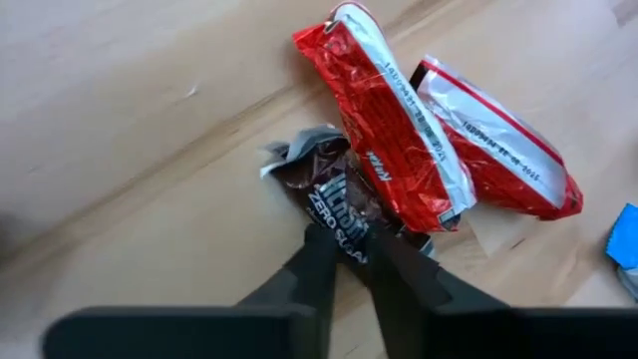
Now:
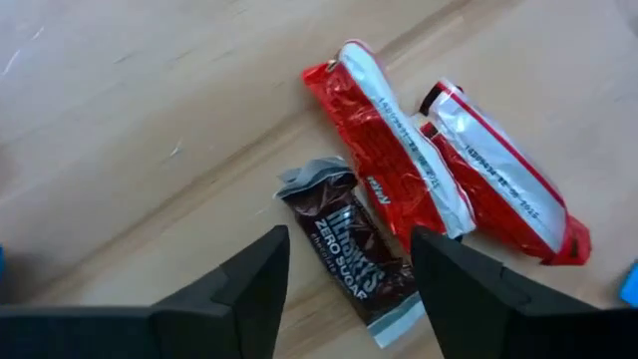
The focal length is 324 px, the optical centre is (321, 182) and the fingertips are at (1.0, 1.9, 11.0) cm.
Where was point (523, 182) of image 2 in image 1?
[523, 149]
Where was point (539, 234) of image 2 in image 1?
[542, 194]
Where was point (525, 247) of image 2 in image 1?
[530, 209]
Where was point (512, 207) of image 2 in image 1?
[515, 174]
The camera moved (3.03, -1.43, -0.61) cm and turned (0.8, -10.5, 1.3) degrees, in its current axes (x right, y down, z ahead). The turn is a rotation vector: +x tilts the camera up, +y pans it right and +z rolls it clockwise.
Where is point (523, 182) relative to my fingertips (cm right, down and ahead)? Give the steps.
Same point in image 1: (523, 149)
Lens distortion: small
Without the rotation = (523, 149) rotated by (-0.8, 10.5, -1.3) degrees = (616, 143)
Disparity in x = 616 - 523 = 93 px
Pixels from centre = 616 - 321 = 295 px
Depth = (focal length * move right - pixels from centre * move ahead) / disparity = (324 * 3.03 - 295 * (-0.61)) / 93 = (981.72 - (-179.95)) / 93 = 1161.67 / 93 = 12.5 cm
Right of the camera = (x - centre x) * depth / focal length = (523 - 321) * 12.5 / 324 = 7.8 cm
Down from the camera = (y - centre y) * depth / focal length = (182 - 182) * 12.5 / 324 = 0.0 cm
Offset = (right, down, depth) - fingertips = (7.8, 0.0, 12.5) - (1.0, 1.9, 11.0) = (6.8, -1.9, 1.5) cm
Would closing now pinch that exact spot? no
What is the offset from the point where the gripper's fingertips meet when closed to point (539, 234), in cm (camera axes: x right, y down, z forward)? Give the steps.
Same point in image 1: (542, 194)
Lens distortion: small
Without the rotation = (542, 194) rotated by (-0.8, 10.5, -1.3) degrees = (643, 194)
Disparity in x = 643 - 539 = 104 px
Pixels from centre = 643 - 321 = 322 px
Depth = (focal length * move right - pixels from centre * move ahead) / disparity = (324 * 3.03 - 322 * (-0.61)) / 104 = (981.72 - (-196.42)) / 104 = 1178.14 / 104 = 11.3 cm
Right of the camera = (x - centre x) * depth / focal length = (539 - 321) * 11.3 / 324 = 7.6 cm
Down from the camera = (y - centre y) * depth / focal length = (234 - 182) * 11.3 / 324 = 1.8 cm
Offset = (right, down, depth) - fingertips = (7.6, 1.8, 11.3) - (1.0, 1.9, 11.0) = (6.6, -0.1, 0.3) cm
Would closing now pinch that exact spot? no
